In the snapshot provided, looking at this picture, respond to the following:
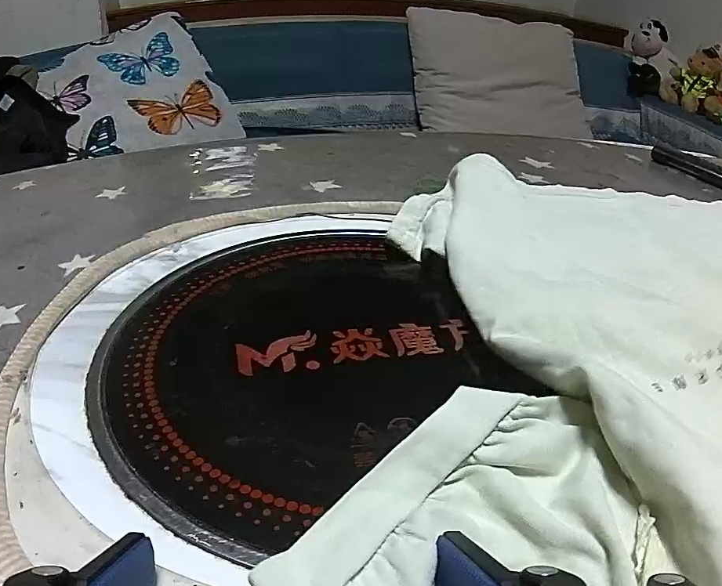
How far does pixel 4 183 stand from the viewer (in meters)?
0.48

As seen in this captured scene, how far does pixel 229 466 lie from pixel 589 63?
2.17m

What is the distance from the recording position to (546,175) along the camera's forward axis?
19.78 inches

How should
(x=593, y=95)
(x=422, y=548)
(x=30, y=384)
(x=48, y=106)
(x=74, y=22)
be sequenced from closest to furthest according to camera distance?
(x=422, y=548) → (x=30, y=384) → (x=48, y=106) → (x=74, y=22) → (x=593, y=95)

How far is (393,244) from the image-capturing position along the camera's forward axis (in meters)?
0.34

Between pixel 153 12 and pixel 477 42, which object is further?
pixel 153 12

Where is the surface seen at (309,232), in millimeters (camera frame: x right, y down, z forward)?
(-32, -38, 360)

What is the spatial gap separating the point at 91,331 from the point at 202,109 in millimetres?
1395

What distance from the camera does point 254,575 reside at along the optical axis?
140 mm

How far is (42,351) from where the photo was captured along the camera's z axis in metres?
0.25

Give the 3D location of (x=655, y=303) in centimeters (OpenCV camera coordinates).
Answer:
(14.3, -0.1, 25.6)

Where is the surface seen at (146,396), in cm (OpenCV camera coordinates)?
(-8.6, 4.0, 22.0)

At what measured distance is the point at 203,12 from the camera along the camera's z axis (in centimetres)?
192.4

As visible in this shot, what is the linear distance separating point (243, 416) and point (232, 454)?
0.02 metres

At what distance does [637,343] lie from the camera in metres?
0.22

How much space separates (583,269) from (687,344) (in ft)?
0.24

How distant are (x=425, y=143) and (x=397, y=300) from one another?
1.031ft

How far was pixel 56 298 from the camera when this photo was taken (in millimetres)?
290

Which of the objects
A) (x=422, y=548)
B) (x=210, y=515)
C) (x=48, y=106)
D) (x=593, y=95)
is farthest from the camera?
(x=593, y=95)

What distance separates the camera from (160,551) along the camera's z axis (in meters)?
0.16

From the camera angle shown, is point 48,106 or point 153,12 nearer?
point 48,106

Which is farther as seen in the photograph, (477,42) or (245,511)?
(477,42)

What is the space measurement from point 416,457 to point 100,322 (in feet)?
0.59
